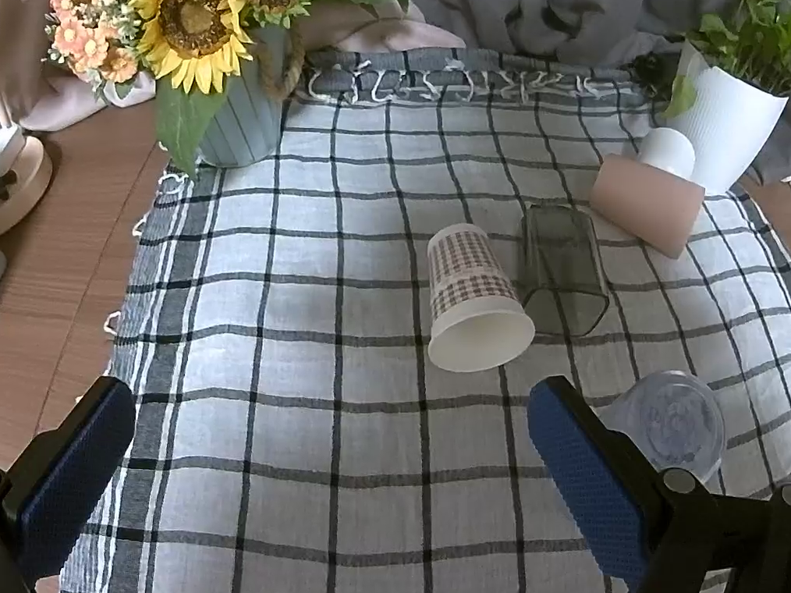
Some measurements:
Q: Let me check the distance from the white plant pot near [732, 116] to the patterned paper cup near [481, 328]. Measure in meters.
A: Close to 0.372 meters.
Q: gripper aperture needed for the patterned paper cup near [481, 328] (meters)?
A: Somewhere near 0.058 meters.
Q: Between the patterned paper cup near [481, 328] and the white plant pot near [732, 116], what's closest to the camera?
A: Closer: the patterned paper cup
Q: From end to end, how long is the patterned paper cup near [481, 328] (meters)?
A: 0.103 meters or so.
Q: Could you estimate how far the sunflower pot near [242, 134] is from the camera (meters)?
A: It's about 0.467 meters away.
